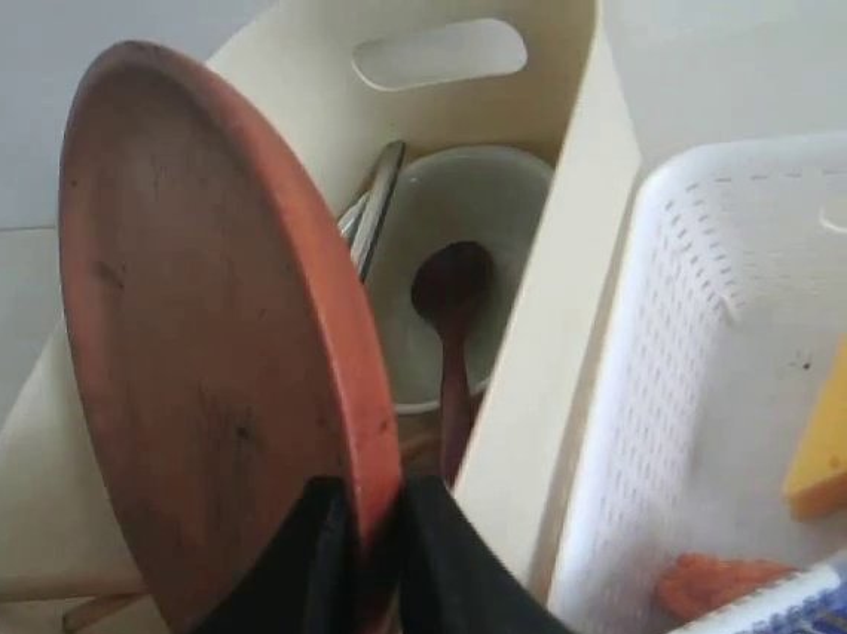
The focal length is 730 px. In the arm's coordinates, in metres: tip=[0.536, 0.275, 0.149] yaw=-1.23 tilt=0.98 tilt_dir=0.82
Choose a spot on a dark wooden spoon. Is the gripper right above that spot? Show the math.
Dark wooden spoon: pixel (450, 321)
Where the gripper would land: (598, 605)
Gap right in the image ≈ -0.055 m
Gap up in the image ≈ 0.117 m
Image right, in the arm's axes = (cos(yaw), sin(yaw)) = (cos(-1.23), sin(-1.23)) = (0.334, -0.942)
Image up, in the arm's axes = (-sin(yaw), cos(yaw)) = (0.942, 0.334)
Move = gap right × image right + gap up × image up = -0.055 × (0.334, -0.942) + 0.117 × (0.942, 0.334) = (0.092, 0.091) m
New position = tip + move = (0.536, 0.275) + (0.092, 0.091) = (0.628, 0.366) m
Distance to move = √(0.092² + 0.091²) = 0.129 m
Lined up (within 0.02 m)? 0.129 ≥ 0.02, so no
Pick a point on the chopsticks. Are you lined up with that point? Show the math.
Chopsticks: pixel (5, 591)
Where the gripper would land: (598, 605)
Gap right in the image ≈ -0.159 m
Gap up in the image ≈ 0.006 m
Image right, in the arm's axes = (cos(yaw), sin(yaw)) = (cos(-1.23), sin(-1.23)) = (0.334, -0.942)
Image up, in the arm's axes = (-sin(yaw), cos(yaw)) = (0.942, 0.334)
Move = gap right × image right + gap up × image up = -0.159 × (0.334, -0.942) + 0.006 × (0.942, 0.334) = (-0.047, 0.152) m
New position = tip + move = (0.536, 0.275) + (-0.047, 0.152) = (0.489, 0.427) m
Distance to move = √((-0.047)² + 0.152²) = 0.159 m
Lined up (within 0.02 m)? 0.159 ≥ 0.02, so no
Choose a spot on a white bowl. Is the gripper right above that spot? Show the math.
White bowl: pixel (494, 207)
Where the gripper would land: (598, 605)
Gap right in the image ≈ -0.033 m
Gap up in the image ≈ 0.169 m
Image right, in the arm's axes = (cos(yaw), sin(yaw)) = (cos(-1.23), sin(-1.23)) = (0.334, -0.942)
Image up, in the arm's axes = (-sin(yaw), cos(yaw)) = (0.942, 0.334)
Move = gap right × image right + gap up × image up = -0.033 × (0.334, -0.942) + 0.169 × (0.942, 0.334) = (0.148, 0.088) m
New position = tip + move = (0.536, 0.275) + (0.148, 0.088) = (0.684, 0.363) m
Distance to move = √(0.148² + 0.088²) = 0.172 m
Lined up (within 0.02 m)? 0.172 ≥ 0.02, so no
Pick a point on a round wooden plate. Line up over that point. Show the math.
Round wooden plate: pixel (195, 342)
Where the gripper would land: (598, 605)
Gap right in the image ≈ -0.053 m
Gap up in the image ≈ 0.049 m
Image right, in the arm's axes = (cos(yaw), sin(yaw)) = (cos(-1.23), sin(-1.23)) = (0.334, -0.942)
Image up, in the arm's axes = (-sin(yaw), cos(yaw)) = (0.942, 0.334)
Move = gap right × image right + gap up × image up = -0.053 × (0.334, -0.942) + 0.049 × (0.942, 0.334) = (0.028, 0.066) m
New position = tip + move = (0.536, 0.275) + (0.028, 0.066) = (0.564, 0.341) m
Distance to move = √(0.028² + 0.066²) = 0.072 m
Lined up before moving (within 0.02 m)? 0.072 ≥ 0.02, so no
